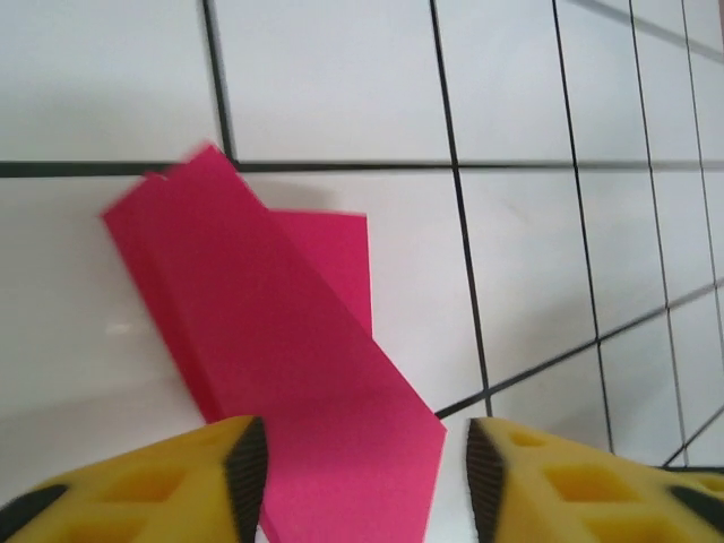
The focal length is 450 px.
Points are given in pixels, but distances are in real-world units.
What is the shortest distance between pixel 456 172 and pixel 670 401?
0.815ft

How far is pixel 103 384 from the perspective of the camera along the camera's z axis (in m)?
0.113

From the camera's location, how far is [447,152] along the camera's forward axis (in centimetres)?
19.0

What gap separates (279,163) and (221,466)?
100mm

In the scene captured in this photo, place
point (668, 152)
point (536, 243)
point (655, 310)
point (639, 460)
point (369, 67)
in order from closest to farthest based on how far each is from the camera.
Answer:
point (369, 67) → point (536, 243) → point (639, 460) → point (655, 310) → point (668, 152)

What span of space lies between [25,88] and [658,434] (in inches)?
14.59

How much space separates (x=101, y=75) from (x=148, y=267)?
0.052 metres

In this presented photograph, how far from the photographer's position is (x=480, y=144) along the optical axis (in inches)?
7.99

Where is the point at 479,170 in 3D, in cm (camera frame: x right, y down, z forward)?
(5.4, -4.7, 20.2)

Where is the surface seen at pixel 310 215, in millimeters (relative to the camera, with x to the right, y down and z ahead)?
(-15, -18, 140)

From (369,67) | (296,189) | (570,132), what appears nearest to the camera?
(296,189)

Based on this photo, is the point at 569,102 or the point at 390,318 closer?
the point at 390,318

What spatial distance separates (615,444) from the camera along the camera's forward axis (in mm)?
262

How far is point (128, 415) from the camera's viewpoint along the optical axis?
11.6 centimetres

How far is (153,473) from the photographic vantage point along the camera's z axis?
0.073m

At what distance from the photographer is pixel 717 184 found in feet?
1.275

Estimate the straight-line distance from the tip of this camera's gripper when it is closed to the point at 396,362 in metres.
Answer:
0.075

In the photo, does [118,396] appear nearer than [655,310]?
Yes

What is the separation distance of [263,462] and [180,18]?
12.3 cm

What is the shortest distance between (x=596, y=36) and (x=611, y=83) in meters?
0.030

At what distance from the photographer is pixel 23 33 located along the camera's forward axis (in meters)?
0.107

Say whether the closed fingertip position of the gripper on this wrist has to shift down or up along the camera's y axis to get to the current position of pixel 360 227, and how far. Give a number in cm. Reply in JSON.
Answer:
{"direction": "up", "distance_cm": 5.0}

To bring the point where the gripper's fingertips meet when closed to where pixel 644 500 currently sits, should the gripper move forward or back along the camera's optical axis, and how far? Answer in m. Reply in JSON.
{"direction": "back", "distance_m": 0.033}

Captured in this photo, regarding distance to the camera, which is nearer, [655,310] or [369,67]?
[369,67]

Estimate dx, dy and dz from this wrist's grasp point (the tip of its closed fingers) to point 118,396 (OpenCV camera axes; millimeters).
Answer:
(-64, -3, 21)

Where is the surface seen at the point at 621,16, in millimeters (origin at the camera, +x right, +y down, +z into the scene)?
(175, -172, 296)

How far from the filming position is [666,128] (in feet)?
1.084
